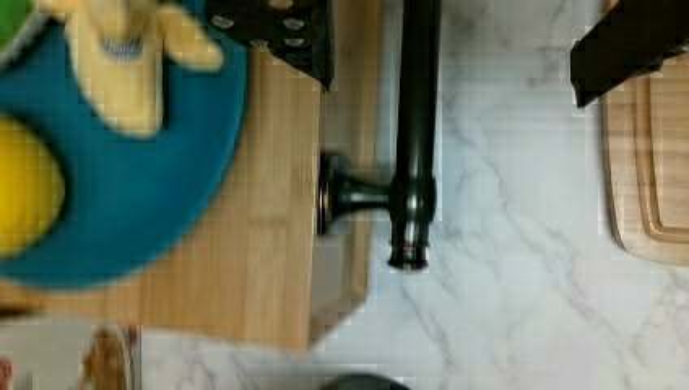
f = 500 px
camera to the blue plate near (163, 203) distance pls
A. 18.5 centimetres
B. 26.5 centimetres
B. 26.5 centimetres
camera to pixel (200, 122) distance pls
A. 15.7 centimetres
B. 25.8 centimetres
B. 25.8 centimetres
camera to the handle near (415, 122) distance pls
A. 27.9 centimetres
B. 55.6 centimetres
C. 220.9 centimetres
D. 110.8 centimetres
A. 27.9 centimetres
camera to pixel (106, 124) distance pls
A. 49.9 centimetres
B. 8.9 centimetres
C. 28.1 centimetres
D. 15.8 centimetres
C. 28.1 centimetres
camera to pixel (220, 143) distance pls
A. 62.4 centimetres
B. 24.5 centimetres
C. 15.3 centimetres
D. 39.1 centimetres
B. 24.5 centimetres
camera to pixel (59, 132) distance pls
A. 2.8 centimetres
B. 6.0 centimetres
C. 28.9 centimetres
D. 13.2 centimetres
C. 28.9 centimetres
